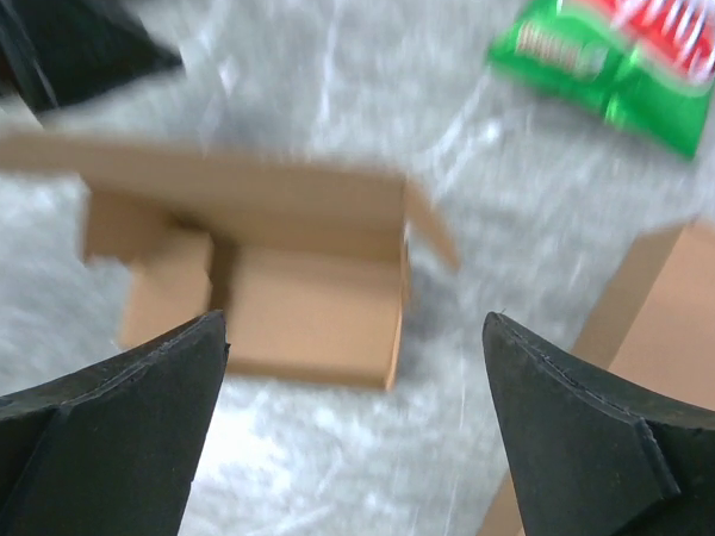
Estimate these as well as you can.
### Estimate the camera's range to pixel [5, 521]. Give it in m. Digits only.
0.066

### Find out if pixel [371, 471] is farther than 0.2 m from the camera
yes

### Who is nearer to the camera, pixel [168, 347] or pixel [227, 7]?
pixel [168, 347]

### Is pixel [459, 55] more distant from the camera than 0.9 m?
no

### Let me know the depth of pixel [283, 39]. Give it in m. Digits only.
0.414

